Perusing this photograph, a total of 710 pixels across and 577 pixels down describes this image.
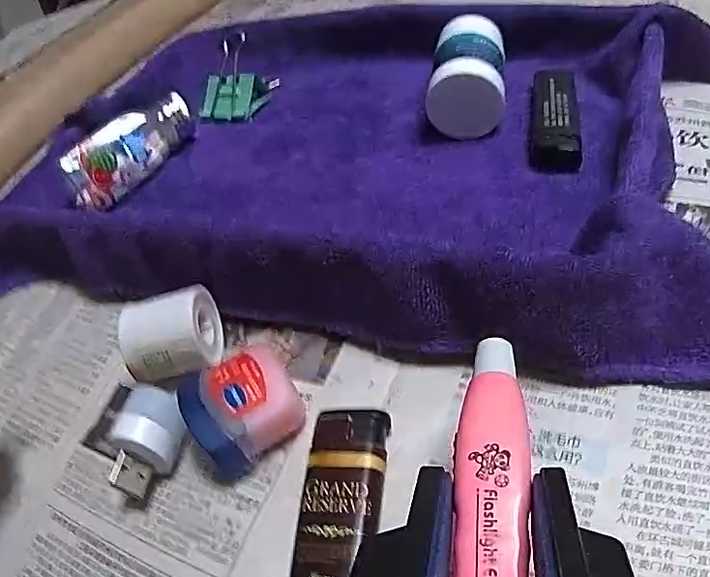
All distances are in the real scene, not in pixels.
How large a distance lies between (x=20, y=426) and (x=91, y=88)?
37.8 centimetres

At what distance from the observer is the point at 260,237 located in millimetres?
201

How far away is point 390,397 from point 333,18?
0.895 ft

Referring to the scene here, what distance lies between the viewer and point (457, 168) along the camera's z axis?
255 mm

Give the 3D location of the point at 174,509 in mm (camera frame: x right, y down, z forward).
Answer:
(-61, 69, 179)

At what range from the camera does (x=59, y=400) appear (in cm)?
23.0

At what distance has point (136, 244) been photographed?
23.3 cm

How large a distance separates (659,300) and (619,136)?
116mm

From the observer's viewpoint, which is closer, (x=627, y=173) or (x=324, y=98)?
(x=627, y=173)

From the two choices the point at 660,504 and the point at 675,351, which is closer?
the point at 660,504

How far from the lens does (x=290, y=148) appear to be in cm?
30.4

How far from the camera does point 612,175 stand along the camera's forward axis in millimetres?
226

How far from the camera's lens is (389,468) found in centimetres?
16.9

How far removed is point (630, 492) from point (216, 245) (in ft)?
0.517

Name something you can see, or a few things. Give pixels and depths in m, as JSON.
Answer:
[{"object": "pink flashlight earpick", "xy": [489, 526], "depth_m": 0.111}, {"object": "black lighter", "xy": [554, 120], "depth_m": 0.245}]

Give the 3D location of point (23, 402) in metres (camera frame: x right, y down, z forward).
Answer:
(-0.152, 0.046, 0.236)

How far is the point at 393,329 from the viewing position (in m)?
0.189

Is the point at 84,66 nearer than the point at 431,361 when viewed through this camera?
No
